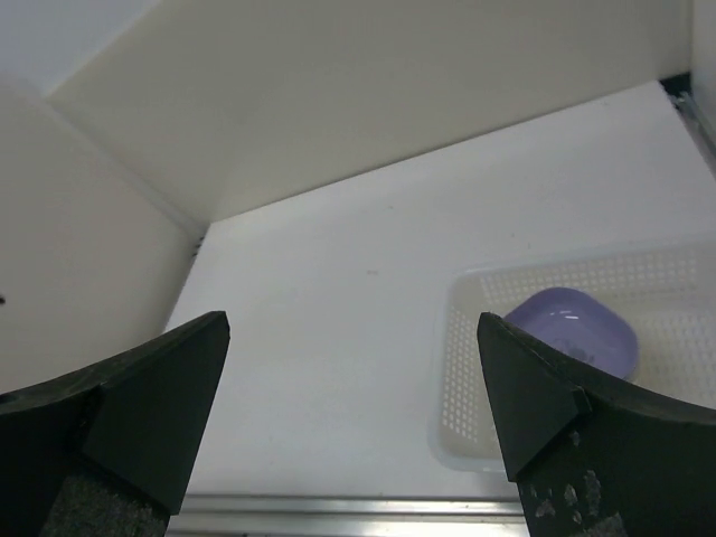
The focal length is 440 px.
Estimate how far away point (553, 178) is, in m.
0.756
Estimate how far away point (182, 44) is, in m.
0.822
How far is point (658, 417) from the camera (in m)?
0.061
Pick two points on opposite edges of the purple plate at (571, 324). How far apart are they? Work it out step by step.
Actual span: about 13.7 cm
Edge pixels: (527, 299), (638, 355)
Span in pixels = sqrt((638 - 527)^2 + (355 - 299)^2) = 124 px
